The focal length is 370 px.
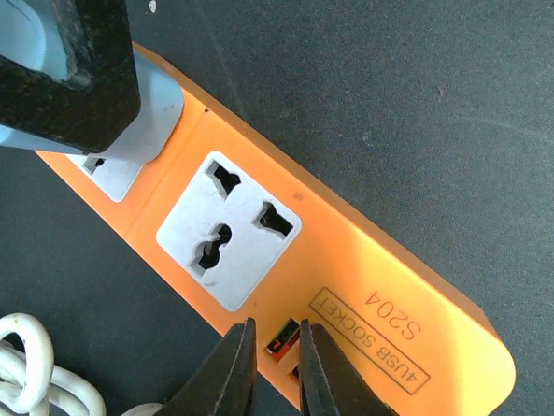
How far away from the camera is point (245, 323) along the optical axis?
91mm

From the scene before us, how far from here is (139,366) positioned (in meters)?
0.15

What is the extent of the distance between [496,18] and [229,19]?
0.09m

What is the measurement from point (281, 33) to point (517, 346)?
124 mm

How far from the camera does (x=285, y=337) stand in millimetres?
96

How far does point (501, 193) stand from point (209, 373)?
0.309 feet

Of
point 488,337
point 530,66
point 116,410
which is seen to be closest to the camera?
point 488,337

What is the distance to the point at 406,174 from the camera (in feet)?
0.38

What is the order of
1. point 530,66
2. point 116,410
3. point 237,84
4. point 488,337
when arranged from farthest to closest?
1. point 116,410
2. point 237,84
3. point 530,66
4. point 488,337

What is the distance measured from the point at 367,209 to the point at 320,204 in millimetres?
32

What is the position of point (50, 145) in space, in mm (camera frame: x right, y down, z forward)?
(-47, -13, 75)

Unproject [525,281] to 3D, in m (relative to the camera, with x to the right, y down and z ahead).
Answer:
(0.072, 0.022, 0.105)

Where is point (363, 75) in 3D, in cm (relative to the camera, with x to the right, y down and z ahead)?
(2.8, -4.3, 11.8)

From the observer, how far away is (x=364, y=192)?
0.12 meters

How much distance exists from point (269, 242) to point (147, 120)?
0.04 meters

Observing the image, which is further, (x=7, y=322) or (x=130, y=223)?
(x=7, y=322)

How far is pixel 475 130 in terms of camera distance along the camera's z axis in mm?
108

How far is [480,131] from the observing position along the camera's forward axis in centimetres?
10.8

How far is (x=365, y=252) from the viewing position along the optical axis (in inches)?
3.52

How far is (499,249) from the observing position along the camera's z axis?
0.11 metres

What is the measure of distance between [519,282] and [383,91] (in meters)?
0.07

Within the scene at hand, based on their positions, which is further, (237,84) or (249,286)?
(237,84)
